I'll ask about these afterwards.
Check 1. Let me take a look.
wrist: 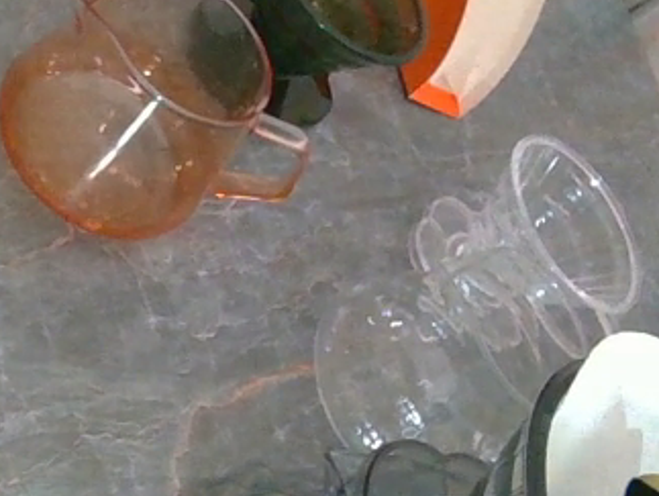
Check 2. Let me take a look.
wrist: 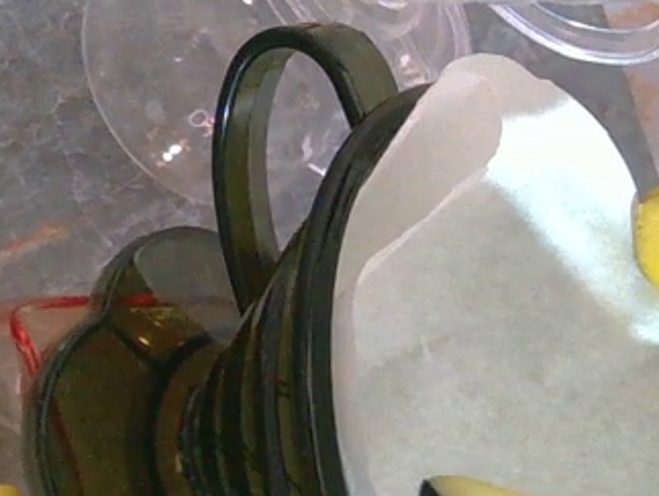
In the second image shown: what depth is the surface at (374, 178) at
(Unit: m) It's roughly 0.106m from the lens.
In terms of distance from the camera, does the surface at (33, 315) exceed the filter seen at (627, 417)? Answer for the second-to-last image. yep
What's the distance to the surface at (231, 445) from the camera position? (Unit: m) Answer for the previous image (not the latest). Maybe 0.348m.
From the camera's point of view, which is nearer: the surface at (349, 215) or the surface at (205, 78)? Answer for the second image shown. Going with the surface at (349, 215).
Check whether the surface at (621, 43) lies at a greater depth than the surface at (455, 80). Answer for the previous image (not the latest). yep
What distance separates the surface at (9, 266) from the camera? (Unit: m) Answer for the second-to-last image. Roughly 0.310m.
